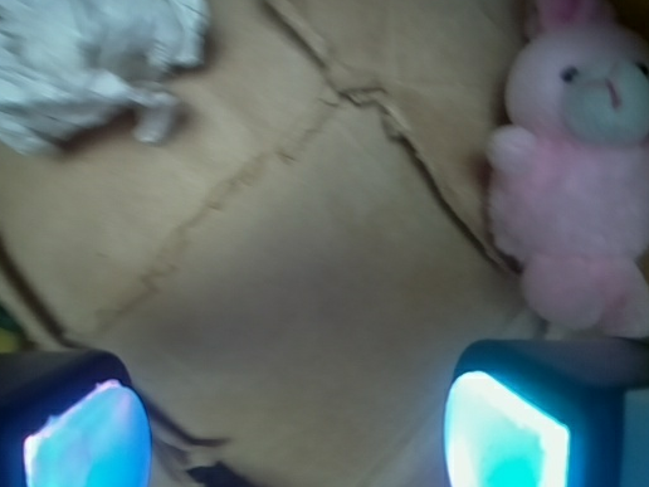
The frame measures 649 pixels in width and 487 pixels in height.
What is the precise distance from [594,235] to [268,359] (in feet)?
0.306

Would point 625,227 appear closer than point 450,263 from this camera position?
Yes

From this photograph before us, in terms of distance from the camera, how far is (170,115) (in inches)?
4.21

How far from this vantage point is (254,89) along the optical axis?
0.384 feet

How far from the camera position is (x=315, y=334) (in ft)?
0.411

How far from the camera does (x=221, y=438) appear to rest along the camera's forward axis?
0.121 meters

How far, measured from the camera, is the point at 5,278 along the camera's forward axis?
10.2 cm

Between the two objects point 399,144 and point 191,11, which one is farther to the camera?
point 399,144

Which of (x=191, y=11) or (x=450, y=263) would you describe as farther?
(x=450, y=263)

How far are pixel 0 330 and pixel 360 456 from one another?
0.110 meters

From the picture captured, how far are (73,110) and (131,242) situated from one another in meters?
0.040

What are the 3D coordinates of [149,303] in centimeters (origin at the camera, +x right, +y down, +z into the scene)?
(-5.0, 1.7, 11.4)

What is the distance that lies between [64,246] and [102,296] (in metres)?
0.018

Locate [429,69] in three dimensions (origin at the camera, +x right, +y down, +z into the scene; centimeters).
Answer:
(3.2, -5.3, 12.8)

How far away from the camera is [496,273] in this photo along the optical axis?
0.448 feet

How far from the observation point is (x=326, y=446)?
12.9cm

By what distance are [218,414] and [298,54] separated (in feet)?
0.356

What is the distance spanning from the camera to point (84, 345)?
4.35 inches

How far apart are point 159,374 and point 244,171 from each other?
6.4 centimetres

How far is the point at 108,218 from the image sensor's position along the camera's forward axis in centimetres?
11.0

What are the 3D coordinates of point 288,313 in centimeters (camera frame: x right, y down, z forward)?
(-1.0, 2.1, 12.3)
